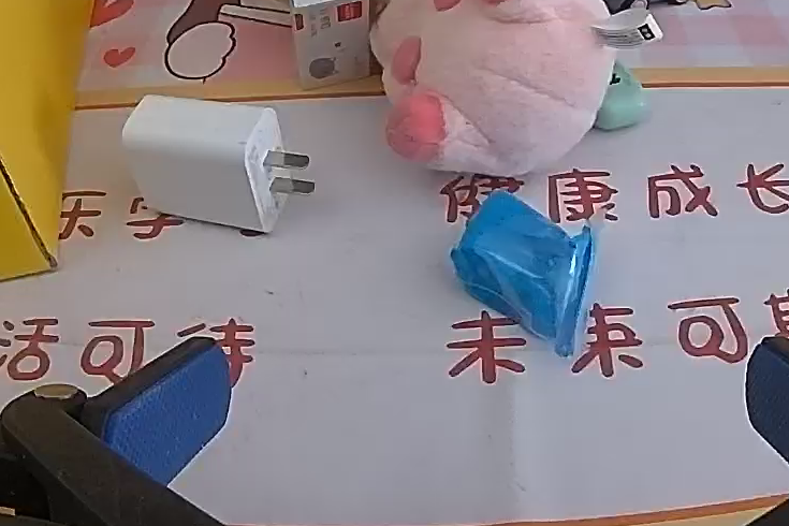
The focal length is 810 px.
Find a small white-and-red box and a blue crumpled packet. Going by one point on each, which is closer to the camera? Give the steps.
Small white-and-red box: at (329, 32), depth ≈ 31.4 cm
Blue crumpled packet: at (527, 268), depth ≈ 24.4 cm
Compare the depths: 24.4 < 31.4
Closer to the camera: blue crumpled packet
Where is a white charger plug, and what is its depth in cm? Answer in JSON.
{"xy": [208, 161], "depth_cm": 25.9}
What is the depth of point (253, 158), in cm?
26.0
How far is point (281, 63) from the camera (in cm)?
35.6
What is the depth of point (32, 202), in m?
0.25
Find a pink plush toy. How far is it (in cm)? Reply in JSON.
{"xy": [493, 75], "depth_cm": 26.3}
